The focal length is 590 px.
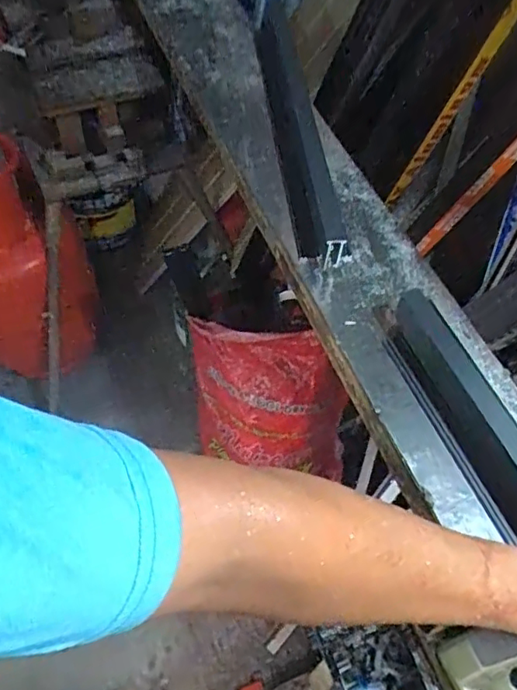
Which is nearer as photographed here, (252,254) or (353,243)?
(353,243)

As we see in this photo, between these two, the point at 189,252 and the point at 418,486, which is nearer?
the point at 418,486

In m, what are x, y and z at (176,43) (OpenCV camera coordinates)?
(-0.143, -0.530, 1.048)

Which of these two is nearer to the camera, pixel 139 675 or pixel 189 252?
pixel 139 675

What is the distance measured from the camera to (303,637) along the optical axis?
1200mm

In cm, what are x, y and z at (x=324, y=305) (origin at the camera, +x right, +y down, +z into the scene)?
(7.1, -4.3, 63.5)

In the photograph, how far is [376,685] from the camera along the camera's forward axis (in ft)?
1.708

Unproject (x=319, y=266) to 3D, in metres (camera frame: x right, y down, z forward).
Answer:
(0.067, -0.086, 0.649)

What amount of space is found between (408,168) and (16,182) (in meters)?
0.654

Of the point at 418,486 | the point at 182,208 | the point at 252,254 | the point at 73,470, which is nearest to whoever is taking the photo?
the point at 73,470

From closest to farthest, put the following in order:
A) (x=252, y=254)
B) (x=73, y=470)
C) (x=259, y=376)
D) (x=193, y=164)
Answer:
(x=73, y=470) < (x=259, y=376) < (x=252, y=254) < (x=193, y=164)

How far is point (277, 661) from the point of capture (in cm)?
120.1

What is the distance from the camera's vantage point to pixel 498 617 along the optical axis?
14.15 inches

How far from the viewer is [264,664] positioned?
1202 millimetres

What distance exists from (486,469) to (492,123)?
0.517 metres

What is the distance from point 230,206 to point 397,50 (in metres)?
0.610

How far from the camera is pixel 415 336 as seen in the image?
60.9 cm

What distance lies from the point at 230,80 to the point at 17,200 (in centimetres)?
47.7

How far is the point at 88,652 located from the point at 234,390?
0.705 m

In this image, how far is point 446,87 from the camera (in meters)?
0.850

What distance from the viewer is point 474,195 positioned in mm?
757

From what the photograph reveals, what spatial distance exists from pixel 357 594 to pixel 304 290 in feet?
1.257

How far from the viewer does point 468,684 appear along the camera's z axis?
1.575 feet
